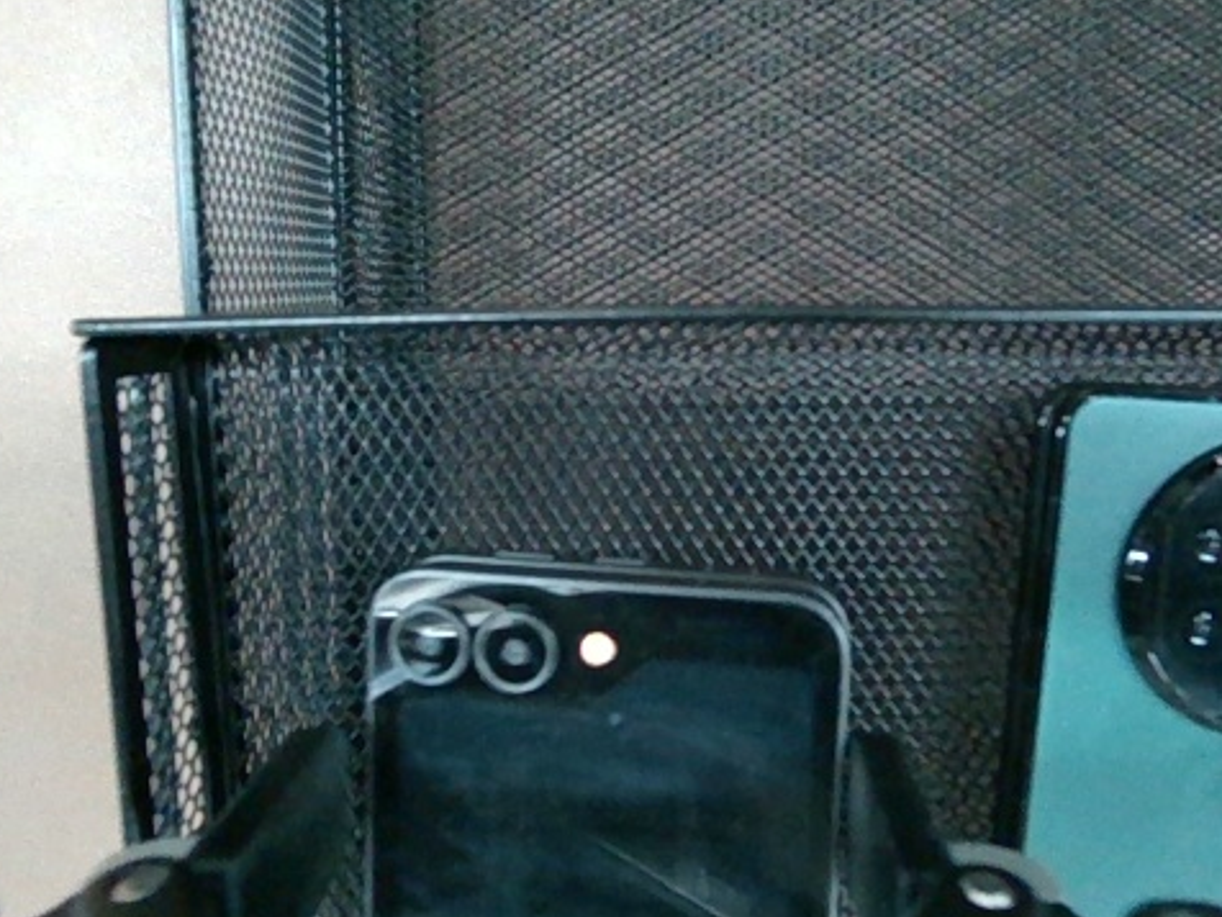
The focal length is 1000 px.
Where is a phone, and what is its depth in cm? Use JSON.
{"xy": [604, 787], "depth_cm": 15.4}
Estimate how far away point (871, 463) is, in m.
0.286
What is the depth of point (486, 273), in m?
0.283
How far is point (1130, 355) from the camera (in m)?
0.161
